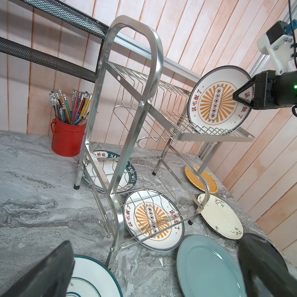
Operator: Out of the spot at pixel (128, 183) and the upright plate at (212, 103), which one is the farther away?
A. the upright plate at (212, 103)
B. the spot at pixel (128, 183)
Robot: B. the spot at pixel (128, 183)
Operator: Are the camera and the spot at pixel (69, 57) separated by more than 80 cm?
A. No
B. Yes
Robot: A. No
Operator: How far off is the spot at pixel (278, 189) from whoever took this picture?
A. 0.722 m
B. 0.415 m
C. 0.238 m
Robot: A. 0.722 m
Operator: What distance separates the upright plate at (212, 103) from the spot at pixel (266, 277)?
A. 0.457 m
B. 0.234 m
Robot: A. 0.457 m
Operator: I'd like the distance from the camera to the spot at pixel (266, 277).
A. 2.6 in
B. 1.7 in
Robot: A. 2.6 in
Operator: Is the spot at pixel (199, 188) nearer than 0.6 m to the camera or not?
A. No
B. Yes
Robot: A. No
